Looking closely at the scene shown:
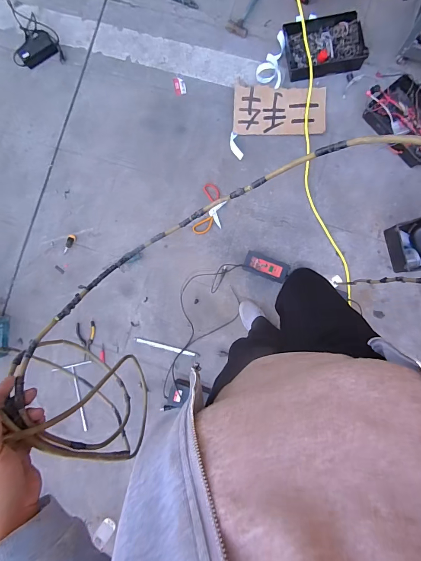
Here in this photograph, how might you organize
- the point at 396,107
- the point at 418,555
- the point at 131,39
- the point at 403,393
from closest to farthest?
the point at 418,555 → the point at 403,393 → the point at 396,107 → the point at 131,39

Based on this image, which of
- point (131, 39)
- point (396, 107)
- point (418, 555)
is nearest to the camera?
point (418, 555)

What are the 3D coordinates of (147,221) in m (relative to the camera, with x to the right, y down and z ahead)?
(-0.261, -0.253, 1.337)

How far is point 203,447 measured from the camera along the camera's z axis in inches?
8.95

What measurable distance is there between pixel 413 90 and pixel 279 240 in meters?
0.813

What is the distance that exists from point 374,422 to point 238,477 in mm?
92

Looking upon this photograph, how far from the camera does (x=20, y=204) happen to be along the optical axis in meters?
1.385

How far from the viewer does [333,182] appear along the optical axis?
4.122 feet

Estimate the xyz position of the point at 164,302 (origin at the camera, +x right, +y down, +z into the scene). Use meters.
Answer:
(-0.187, 0.087, 1.329)

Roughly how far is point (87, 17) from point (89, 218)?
3.046 feet

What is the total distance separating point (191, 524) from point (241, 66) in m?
1.543

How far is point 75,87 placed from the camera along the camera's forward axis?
4.567ft

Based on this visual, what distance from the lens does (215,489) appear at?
0.199m

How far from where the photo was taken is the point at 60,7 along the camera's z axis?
4.646 feet

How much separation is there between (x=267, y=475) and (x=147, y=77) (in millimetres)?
1572

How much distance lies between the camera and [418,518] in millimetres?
157

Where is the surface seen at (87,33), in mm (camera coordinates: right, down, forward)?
(-549, -1111, 1398)

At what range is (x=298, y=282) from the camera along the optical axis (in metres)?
0.741

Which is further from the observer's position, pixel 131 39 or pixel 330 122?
pixel 131 39

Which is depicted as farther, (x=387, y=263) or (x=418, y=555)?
(x=387, y=263)

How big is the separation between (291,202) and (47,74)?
3.993ft

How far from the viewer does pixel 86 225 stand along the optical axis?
1.368 metres

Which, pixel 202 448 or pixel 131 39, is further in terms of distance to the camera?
pixel 131 39
